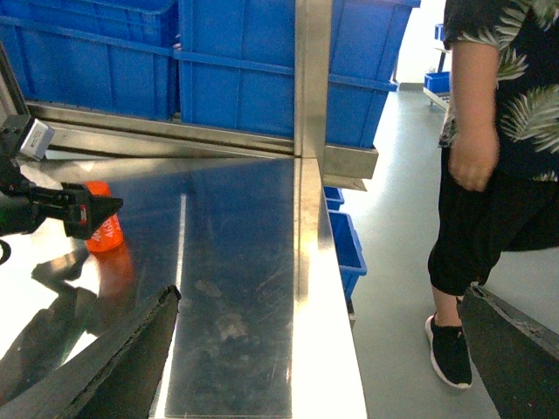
Next: pixel (44, 36) or pixel (167, 335), which is closer to the camera?
pixel (167, 335)
Next: pixel (147, 404) or the person at pixel (507, 140), which is closer to the camera?
pixel (147, 404)
Next: pixel (472, 35) or pixel (518, 161), which is closer to the camera?
pixel (472, 35)
